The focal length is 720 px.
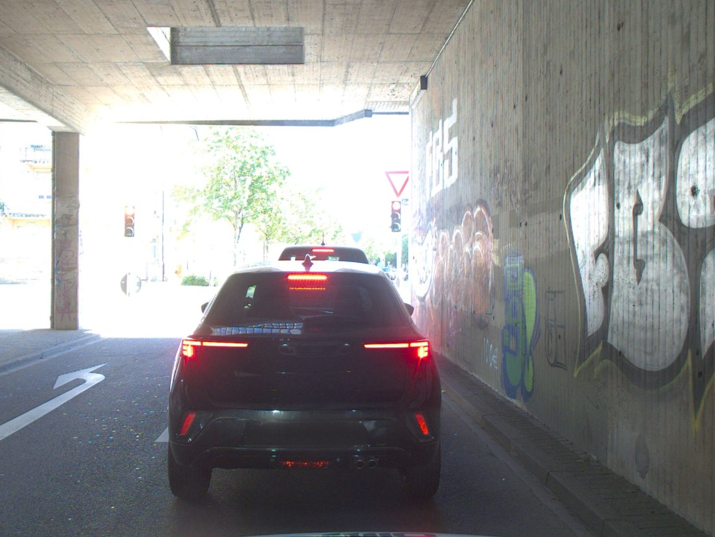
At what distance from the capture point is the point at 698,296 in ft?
13.8

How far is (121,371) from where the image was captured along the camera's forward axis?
10290 mm

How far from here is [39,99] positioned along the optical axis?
42.2 ft

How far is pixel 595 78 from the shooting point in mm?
5702

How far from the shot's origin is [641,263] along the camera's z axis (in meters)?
4.96

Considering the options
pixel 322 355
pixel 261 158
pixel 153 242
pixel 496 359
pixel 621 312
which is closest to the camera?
pixel 322 355

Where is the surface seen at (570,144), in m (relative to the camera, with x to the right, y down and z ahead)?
(1.80, -1.00, 6.14)

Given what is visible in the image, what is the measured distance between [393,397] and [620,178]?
235 cm

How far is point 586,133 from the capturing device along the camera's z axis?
591 centimetres

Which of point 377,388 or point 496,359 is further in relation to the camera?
point 496,359

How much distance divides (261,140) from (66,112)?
1744 inches

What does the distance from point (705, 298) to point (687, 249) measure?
332mm

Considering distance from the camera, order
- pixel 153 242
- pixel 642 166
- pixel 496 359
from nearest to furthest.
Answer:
1. pixel 642 166
2. pixel 496 359
3. pixel 153 242

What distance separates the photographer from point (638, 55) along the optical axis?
5.00 meters

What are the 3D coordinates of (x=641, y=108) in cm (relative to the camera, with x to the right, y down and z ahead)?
(194, -104, 496)

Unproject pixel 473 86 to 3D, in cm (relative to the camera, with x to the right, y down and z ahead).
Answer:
(159, -238, 996)

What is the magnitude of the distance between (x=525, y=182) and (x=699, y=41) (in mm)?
3326

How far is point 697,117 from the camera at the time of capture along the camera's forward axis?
424 cm

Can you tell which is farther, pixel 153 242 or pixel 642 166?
pixel 153 242

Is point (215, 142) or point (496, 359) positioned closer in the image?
point (496, 359)

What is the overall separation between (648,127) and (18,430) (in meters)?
5.80

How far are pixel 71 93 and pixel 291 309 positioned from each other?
34.5ft

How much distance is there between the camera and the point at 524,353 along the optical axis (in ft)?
25.0
